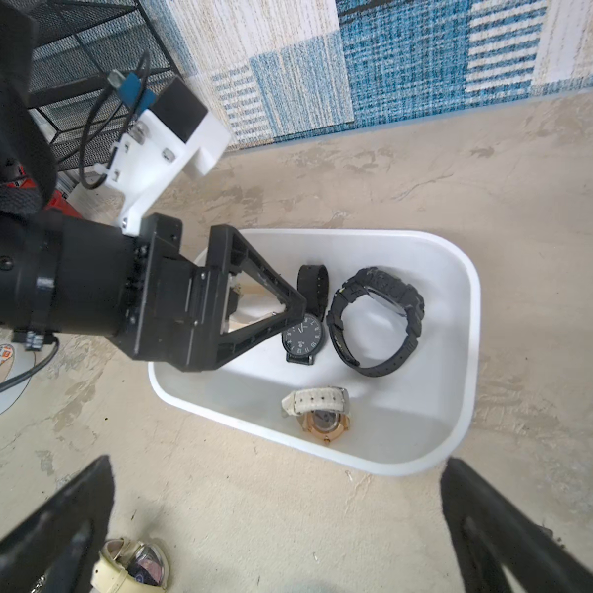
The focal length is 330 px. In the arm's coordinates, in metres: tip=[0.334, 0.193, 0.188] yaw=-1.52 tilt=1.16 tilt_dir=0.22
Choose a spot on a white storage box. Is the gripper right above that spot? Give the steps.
White storage box: at (410, 408)
Going straight down, the gripper lands at: (372, 538)
Error right in the image ~ 0.042 m
Error up in the image ~ 0.075 m
Image right, in the arm's axes = (cos(yaw), sin(yaw)) = (cos(-1.52), sin(-1.52)) = (0.051, -0.999)
Image up, in the arm's axes = (-sin(yaw), cos(yaw)) = (0.999, 0.051)
Move = error right * image right + error up * image up = 0.042 * (0.051, -0.999) + 0.075 * (0.999, 0.051) = (0.077, -0.038) m
New position = tip + move = (0.334, 0.193) + (0.077, -0.038) = (0.411, 0.155) m
Distance to move = sqrt(0.077**2 + (-0.038)**2) = 0.086 m
Lined up (within 0.02 m)? 0.086 >= 0.02, so no
